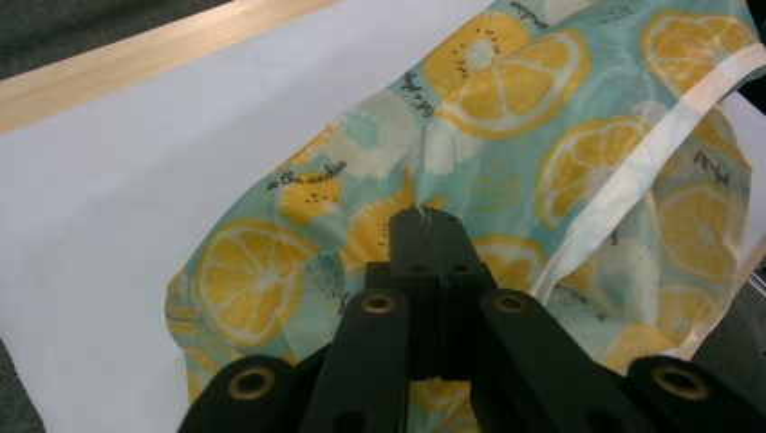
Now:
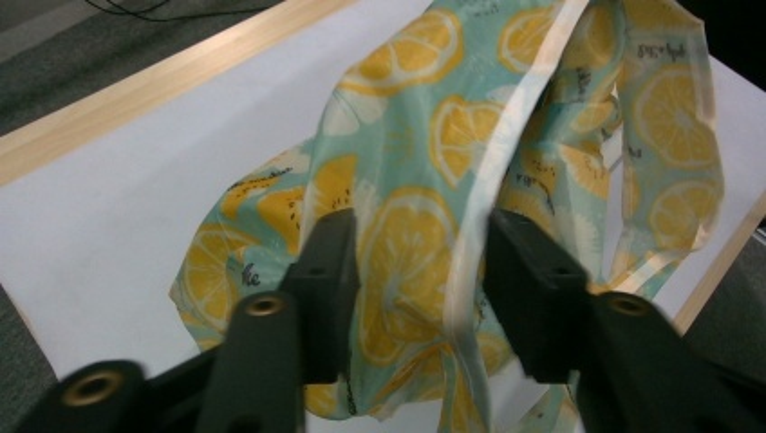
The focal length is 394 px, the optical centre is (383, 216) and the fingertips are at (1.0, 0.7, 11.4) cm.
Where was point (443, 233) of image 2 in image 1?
[528, 272]
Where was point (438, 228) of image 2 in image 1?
[524, 270]
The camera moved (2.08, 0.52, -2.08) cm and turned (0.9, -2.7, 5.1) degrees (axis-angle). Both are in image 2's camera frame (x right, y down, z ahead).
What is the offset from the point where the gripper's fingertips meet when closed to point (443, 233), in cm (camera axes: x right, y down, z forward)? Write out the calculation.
Match in image 1: (528, 272)
Lens distortion: small
Without the rotation = (528, 272) rotated by (-0.9, 2.7, -5.1) degrees = (555, 265)
Shift in x = 555 − 443 = 112 px
Pixels from centre = 555 − 383 = 172 px
Depth = (focal length × move right − pixels from centre × move ahead) ÷ shift = (394 × 2.08 − 172 × (-2.08)) ÷ 112 = (819.52 − (-357.76)) ÷ 112 = 1177.28 ÷ 112 = 10.5 cm
Right of the camera = (x − centre x) × depth ÷ focal length = (443 − 383) × 10.5 ÷ 394 = 1.6 cm
Down from the camera = (y − centre y) × depth ÷ focal length = (233 − 216) × 10.5 ÷ 394 = 0.5 cm
Offset = (right, down, depth) − fingertips = (1.6, 0.5, 10.5) − (1.0, 0.7, 11.4) = (0.6, -0.2, -0.9) cm
If I closed now, would that point be between the fingertips? yes
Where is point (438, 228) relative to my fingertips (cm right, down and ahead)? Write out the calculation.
Match in image 1: (524, 270)
Lens distortion: small
Without the rotation = (524, 270) rotated by (-0.9, 2.7, -5.1) degrees = (550, 264)
Shift in x = 550 − 438 = 112 px
Pixels from centre = 550 − 383 = 167 px
Depth = (focal length × move right − pixels from centre × move ahead) ÷ shift = (394 × 2.08 − 167 × (-2.08)) ÷ 112 = (819.52 − (-347.36)) ÷ 112 = 1166.88 ÷ 112 = 10.4 cm
Right of the camera = (x − centre x) × depth ÷ focal length = (438 − 383) × 10.4 ÷ 394 = 1.5 cm
Down from the camera = (y − centre y) × depth ÷ focal length = (228 − 216) × 10.4 ÷ 394 = 0.3 cm
Offset = (right, down, depth) − fingertips = (1.5, 0.3, 10.4) − (1.0, 0.7, 11.4) = (0.5, -0.4, -1.0) cm
If I closed now, would that point be between the fingertips? yes
